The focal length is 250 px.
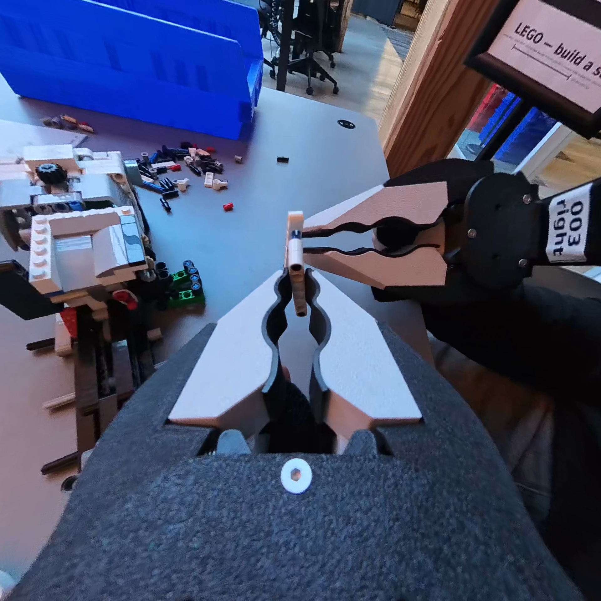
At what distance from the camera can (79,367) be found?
13.7 centimetres

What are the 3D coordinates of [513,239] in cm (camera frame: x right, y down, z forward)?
(13.7, -3.9, 16.2)

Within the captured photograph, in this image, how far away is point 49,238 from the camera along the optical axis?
5.21 inches

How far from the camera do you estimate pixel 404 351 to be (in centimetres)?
8.4

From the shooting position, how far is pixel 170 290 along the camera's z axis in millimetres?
180

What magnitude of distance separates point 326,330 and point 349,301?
0.021 metres

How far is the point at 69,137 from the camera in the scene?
278mm

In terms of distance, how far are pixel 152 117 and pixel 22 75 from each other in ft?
0.443

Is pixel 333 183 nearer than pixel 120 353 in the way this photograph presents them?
No

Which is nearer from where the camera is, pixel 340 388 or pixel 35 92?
pixel 340 388

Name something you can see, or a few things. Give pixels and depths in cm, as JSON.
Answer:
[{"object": "wooden post", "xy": [432, 81], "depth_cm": 57.0}, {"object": "pale beam", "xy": [299, 294], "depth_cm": 13.8}, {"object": "small white connector", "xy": [296, 252], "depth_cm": 12.2}, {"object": "grey table", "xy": [247, 233], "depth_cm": 25.2}, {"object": "partly built white truck model", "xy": [81, 233], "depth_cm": 14.1}, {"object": "framed sign", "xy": [546, 58], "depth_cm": 38.9}]

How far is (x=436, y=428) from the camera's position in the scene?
0.062 metres

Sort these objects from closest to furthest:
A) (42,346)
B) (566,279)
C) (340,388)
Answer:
1. (340,388)
2. (42,346)
3. (566,279)

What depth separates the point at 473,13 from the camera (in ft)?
1.598

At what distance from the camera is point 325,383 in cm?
7.3

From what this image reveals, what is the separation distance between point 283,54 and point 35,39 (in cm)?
266.8

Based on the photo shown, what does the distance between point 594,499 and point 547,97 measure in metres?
0.551

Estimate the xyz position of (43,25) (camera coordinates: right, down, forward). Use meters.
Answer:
(-0.258, -0.276, 0.253)
